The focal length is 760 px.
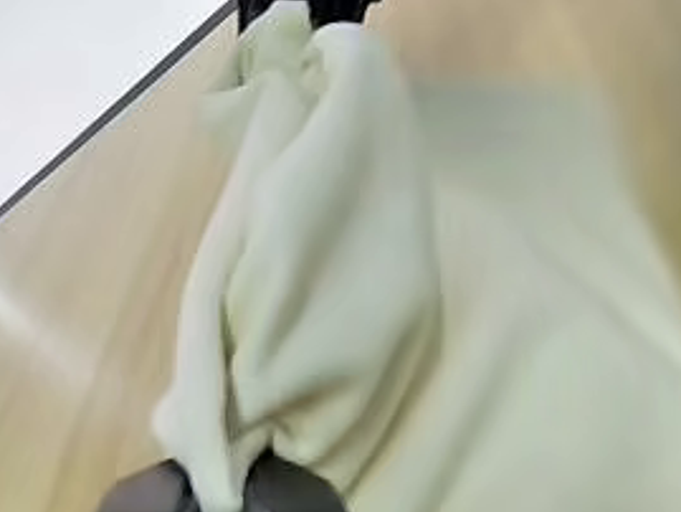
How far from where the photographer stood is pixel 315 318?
10.2 cm

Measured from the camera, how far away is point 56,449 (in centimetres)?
35.4

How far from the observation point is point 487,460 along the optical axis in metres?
0.138

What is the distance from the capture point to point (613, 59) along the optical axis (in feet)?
1.062

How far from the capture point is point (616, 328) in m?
0.176

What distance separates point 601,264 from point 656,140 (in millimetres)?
54

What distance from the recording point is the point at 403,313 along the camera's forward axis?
0.354 feet

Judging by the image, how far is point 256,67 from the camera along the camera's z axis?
14.6cm

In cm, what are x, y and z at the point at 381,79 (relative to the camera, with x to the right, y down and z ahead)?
(0.5, -2.6, 12.4)

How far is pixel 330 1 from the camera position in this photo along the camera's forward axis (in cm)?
26.2

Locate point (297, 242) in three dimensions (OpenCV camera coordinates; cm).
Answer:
(-0.6, -0.2, 10.4)

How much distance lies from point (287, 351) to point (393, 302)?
1.8cm

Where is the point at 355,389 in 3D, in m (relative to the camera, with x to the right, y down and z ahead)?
(0.002, 0.017, 0.101)

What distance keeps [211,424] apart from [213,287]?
0.074ft

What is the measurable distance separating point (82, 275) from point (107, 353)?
137 millimetres

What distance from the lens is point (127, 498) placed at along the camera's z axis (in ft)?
0.254
